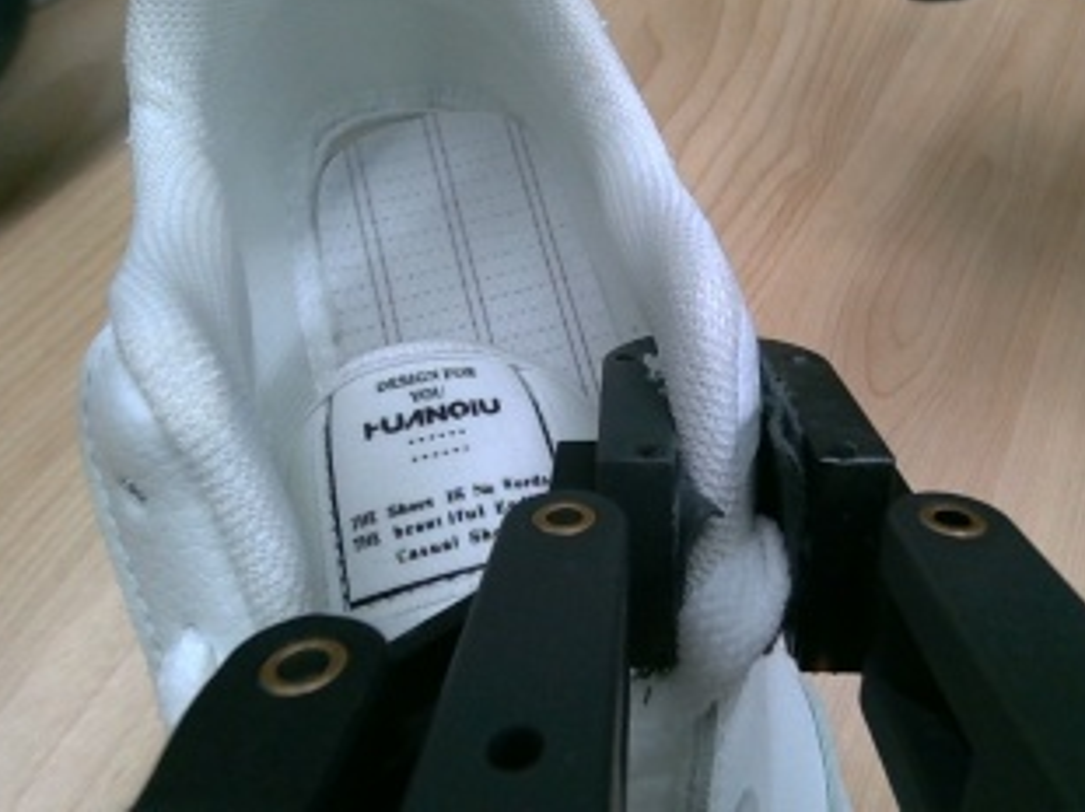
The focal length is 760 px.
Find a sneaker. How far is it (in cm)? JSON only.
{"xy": [418, 225], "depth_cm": 15.3}
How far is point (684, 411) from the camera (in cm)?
8.9
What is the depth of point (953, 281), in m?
0.26
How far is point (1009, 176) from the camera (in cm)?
29.0
